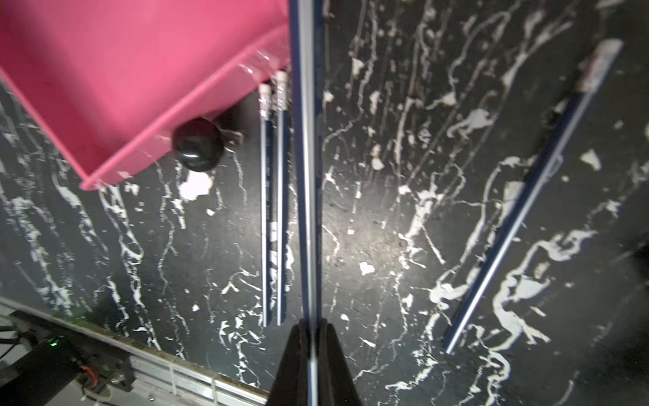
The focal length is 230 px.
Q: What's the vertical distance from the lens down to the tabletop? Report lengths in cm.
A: 14.8cm
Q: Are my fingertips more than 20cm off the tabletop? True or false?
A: false
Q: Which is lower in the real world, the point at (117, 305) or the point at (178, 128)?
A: the point at (117, 305)
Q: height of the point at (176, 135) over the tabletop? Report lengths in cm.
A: 3.6cm
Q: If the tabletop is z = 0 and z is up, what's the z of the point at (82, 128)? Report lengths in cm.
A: 2.4cm
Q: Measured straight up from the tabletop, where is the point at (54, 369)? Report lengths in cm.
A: 3.8cm
